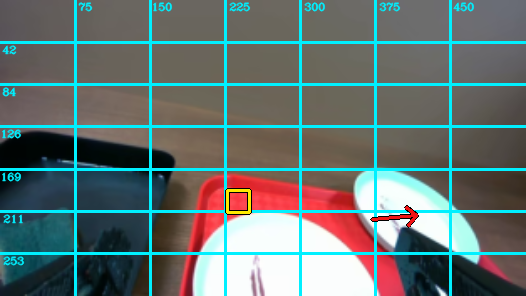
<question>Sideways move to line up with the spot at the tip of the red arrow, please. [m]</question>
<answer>right: 0.246 metres</answer>
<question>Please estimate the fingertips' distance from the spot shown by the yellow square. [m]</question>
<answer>about 0.278 metres</answer>
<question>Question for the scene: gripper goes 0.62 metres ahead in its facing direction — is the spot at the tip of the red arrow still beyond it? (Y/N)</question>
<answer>N</answer>
